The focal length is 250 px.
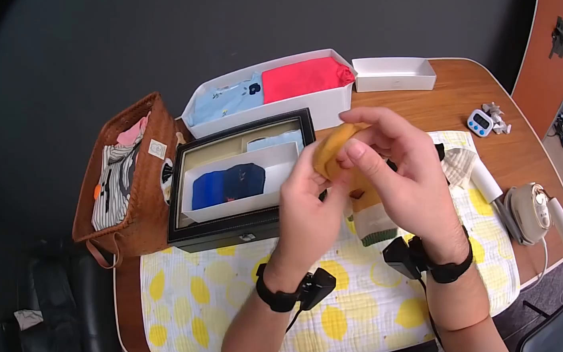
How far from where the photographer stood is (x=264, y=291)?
27.8 cm

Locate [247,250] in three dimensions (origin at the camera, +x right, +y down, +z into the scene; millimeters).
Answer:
(-72, 151, 484)

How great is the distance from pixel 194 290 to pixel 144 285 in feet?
0.540

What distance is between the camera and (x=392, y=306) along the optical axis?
0.358 m

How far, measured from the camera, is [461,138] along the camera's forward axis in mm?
475

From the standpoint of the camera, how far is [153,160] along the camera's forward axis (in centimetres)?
48.7

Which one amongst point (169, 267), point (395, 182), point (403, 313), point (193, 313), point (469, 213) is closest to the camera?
point (395, 182)

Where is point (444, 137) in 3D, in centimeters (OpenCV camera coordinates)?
(38.3, -10.4, 48.9)

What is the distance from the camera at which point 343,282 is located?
0.401 metres

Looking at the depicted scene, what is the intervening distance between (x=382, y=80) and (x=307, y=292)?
1.842ft

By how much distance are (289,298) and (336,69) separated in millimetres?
503

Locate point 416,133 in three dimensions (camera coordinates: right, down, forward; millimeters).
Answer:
(109, -38, 178)

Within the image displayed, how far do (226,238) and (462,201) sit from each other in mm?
486

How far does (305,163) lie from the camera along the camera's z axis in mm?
248

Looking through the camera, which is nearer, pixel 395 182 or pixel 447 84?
pixel 395 182

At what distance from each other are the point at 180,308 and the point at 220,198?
282 millimetres

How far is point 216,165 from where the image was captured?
0.455 metres

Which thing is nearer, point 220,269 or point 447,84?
point 220,269

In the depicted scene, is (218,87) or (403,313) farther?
(218,87)

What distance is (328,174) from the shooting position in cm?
25.9

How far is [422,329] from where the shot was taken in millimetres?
322

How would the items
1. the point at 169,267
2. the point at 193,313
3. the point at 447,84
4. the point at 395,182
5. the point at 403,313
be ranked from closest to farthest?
the point at 395,182 → the point at 403,313 → the point at 193,313 → the point at 169,267 → the point at 447,84

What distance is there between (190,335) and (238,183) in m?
0.346
